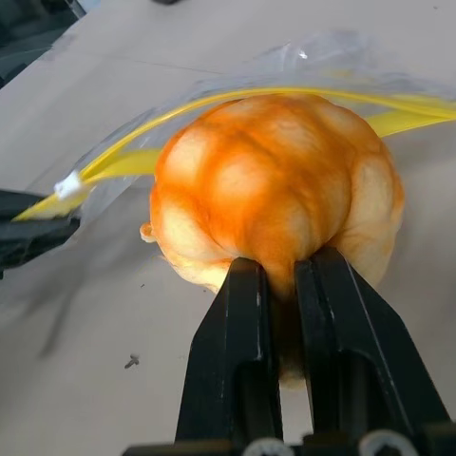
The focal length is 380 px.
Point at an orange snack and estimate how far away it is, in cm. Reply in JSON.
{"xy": [272, 185], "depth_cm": 7.6}
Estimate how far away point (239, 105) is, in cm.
9.4
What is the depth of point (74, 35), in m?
0.54
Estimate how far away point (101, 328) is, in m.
0.20
